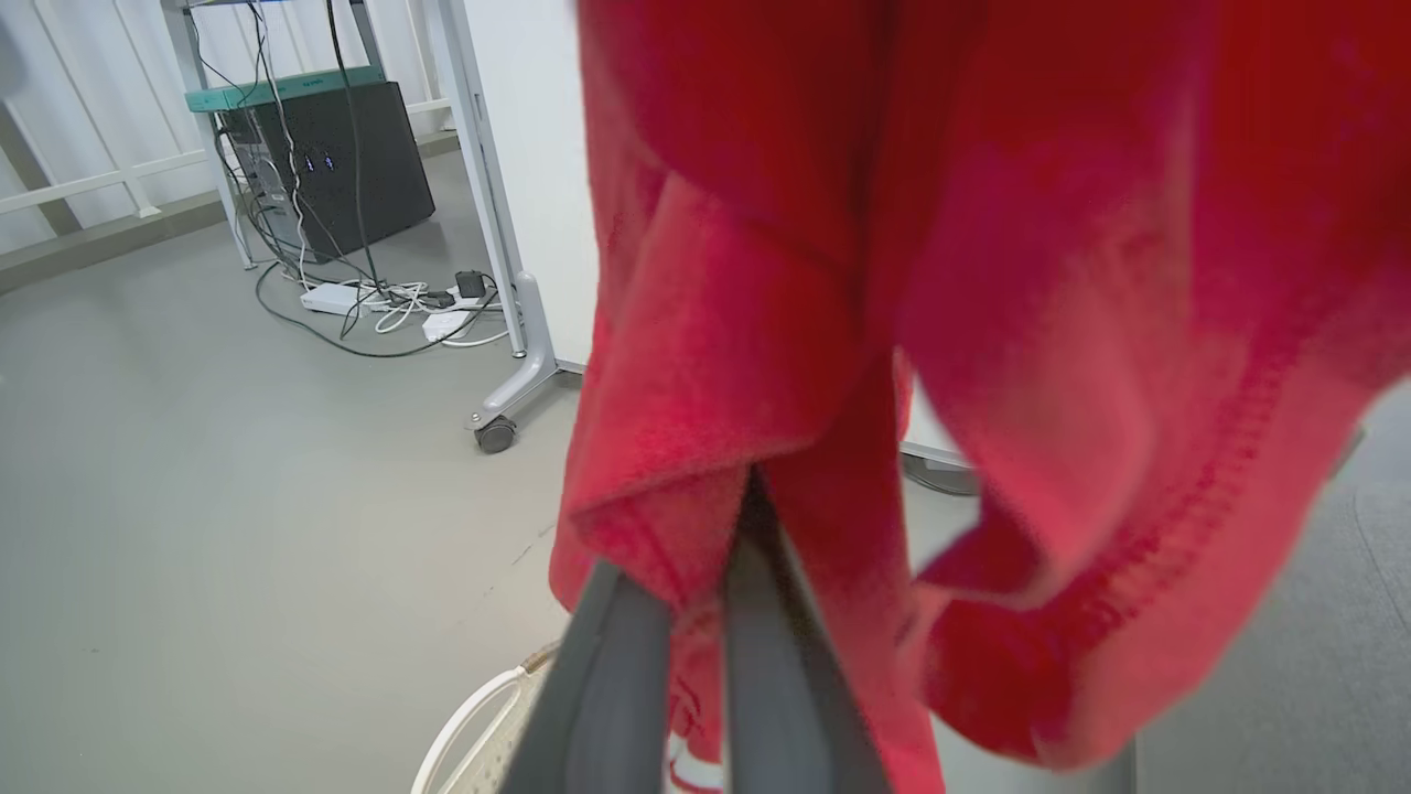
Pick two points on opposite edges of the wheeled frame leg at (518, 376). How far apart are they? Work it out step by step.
Physical span ≈ 26.0 cm
Opposite edges: (494, 452), (542, 306)
Span in the image = sqrt((542 - 494)^2 + (452 - 306)^2) = 154 px
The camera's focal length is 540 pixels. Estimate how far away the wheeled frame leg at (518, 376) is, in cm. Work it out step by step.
Depth = focal length * physical span / span in the image = 540 * 26.0 / 154 = 91.2 cm
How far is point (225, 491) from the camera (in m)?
0.837
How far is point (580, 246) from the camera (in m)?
0.813
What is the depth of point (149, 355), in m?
1.221
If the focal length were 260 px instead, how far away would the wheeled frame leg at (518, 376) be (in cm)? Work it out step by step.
Depth = focal length * physical span / span in the image = 260 * 26.0 / 154 = 43.9 cm
